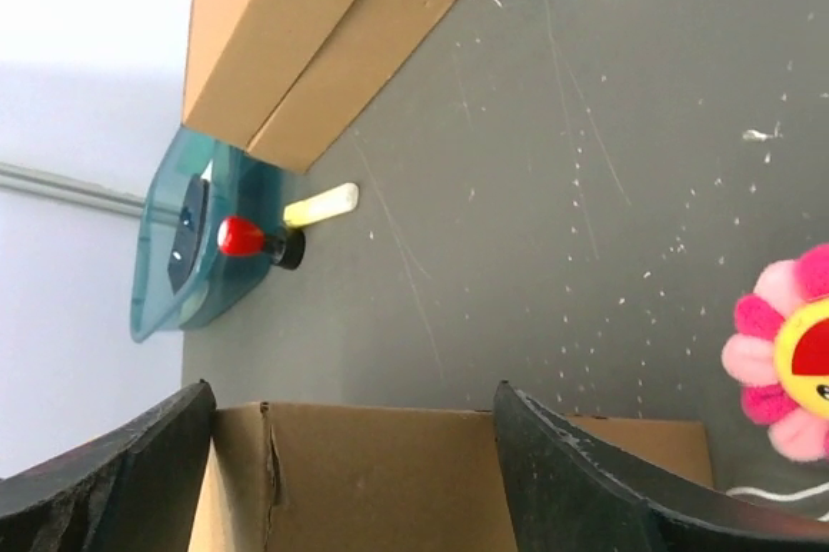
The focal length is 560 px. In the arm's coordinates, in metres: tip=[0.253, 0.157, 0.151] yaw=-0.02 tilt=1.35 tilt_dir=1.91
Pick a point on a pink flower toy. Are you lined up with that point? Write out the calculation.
Pink flower toy: pixel (786, 352)
Spot straight below the gripper: (662, 427)
Gap right in the image ≈ 0.056 m
Gap up in the image ≈ 0.018 m
Image right, in the arm's axes = (cos(yaw), sin(yaw)) = (cos(-0.02), sin(-0.02)) = (1.000, -0.020)
Image up, in the arm's axes = (-sin(yaw), cos(yaw)) = (0.020, 1.000)
Move = gap right × image right + gap up × image up = 0.056 × (1.000, -0.020) + 0.018 × (0.020, 1.000) = (0.056, 0.017) m
Goal = tip + move = (0.253, 0.157) + (0.056, 0.017) = (0.309, 0.174) m
Length of the move = √(0.056² + 0.017²) = 0.059 m
Lined up (within 0.02 m)? 0.059 ≥ 0.02, so no
